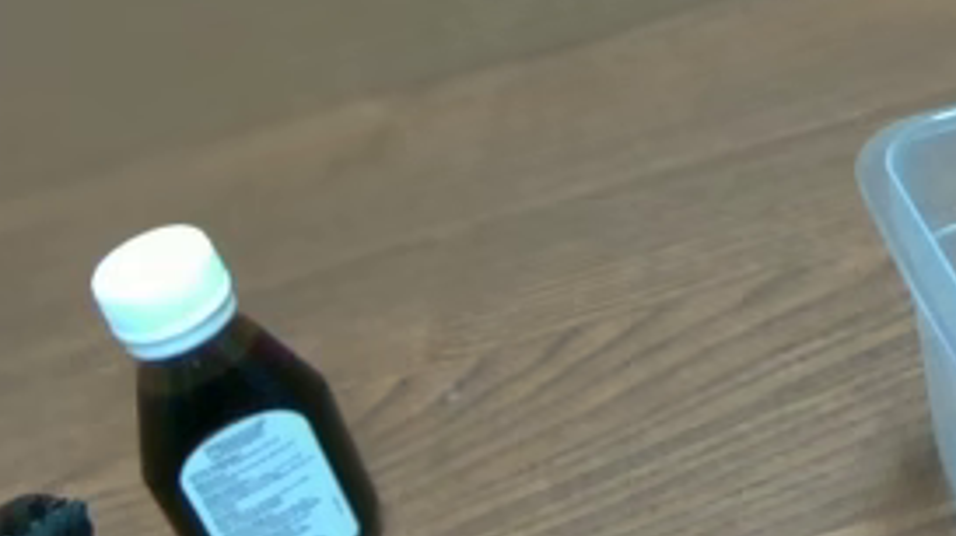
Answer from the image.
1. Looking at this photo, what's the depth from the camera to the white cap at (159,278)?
Its depth is about 11 inches.
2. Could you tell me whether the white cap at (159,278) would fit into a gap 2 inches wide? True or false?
True.
